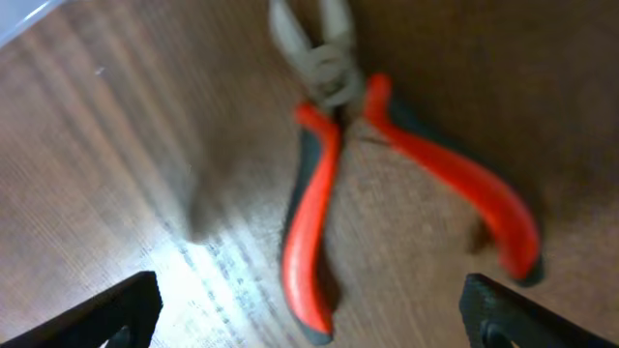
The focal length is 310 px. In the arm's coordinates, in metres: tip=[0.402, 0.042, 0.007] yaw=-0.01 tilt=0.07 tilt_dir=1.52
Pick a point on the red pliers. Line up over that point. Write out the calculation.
Red pliers: pixel (311, 194)
Where the gripper would land: (306, 271)
Gap right in the picture ≈ 0.002 m
Gap up in the picture ≈ 0.027 m
Picture right, in the arm's axes = (cos(yaw), sin(yaw)) = (cos(-0.01), sin(-0.01)) = (1.000, -0.010)
Picture up, in the arm's axes = (-sin(yaw), cos(yaw)) = (0.010, 1.000)
Move = gap right * picture right + gap up * picture up = 0.002 * (1.000, -0.010) + 0.027 * (0.010, 1.000) = (0.002, 0.027) m
Target = tip + move = (0.402, 0.042) + (0.002, 0.027) = (0.404, 0.069) m
Length of the move = sqrt(0.002^2 + 0.027^2) = 0.027 m
Lined up before the move (within 0.02 m)? 0.027 >= 0.02, so no
